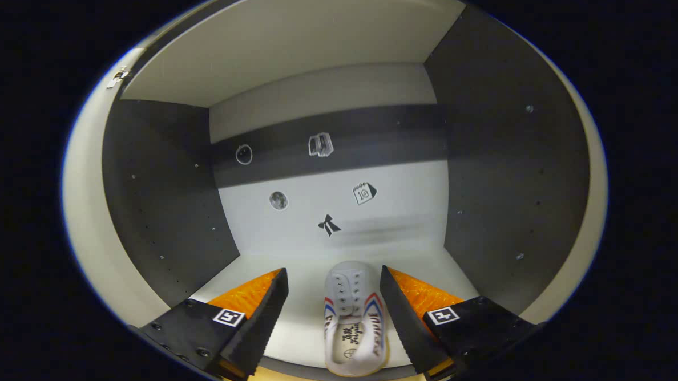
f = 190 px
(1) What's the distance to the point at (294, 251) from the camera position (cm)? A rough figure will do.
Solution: The depth is 37 cm.
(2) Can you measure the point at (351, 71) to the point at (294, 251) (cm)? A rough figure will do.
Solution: They're about 43 cm apart.
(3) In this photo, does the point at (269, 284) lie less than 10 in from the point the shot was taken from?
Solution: yes
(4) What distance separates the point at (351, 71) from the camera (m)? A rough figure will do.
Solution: Depth: 0.26 m.
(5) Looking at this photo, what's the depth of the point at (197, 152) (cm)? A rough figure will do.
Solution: Its depth is about 29 cm.
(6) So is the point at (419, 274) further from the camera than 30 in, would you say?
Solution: no
